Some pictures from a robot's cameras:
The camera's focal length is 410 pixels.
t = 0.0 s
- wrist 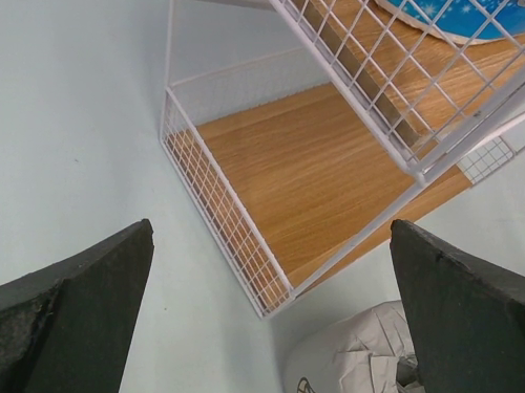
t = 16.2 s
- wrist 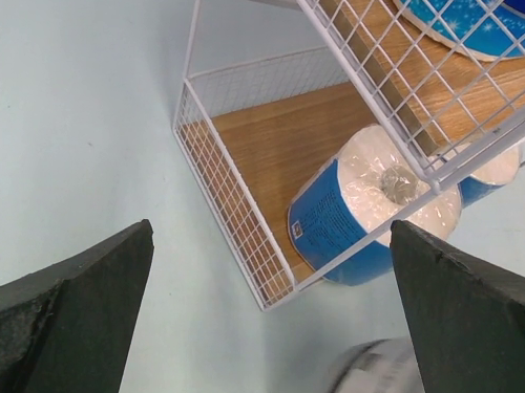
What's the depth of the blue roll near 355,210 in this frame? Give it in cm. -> 29.2 cm
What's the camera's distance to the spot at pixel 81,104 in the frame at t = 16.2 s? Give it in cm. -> 38.9 cm
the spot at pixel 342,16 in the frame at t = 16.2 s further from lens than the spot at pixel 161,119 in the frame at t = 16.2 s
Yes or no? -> no
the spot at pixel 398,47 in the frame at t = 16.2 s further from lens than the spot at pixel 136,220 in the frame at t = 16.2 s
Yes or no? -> no
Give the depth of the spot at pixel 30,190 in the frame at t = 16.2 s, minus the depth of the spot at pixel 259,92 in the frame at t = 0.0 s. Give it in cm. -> -11.1 cm
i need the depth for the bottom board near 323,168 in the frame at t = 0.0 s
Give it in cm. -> 42.1 cm
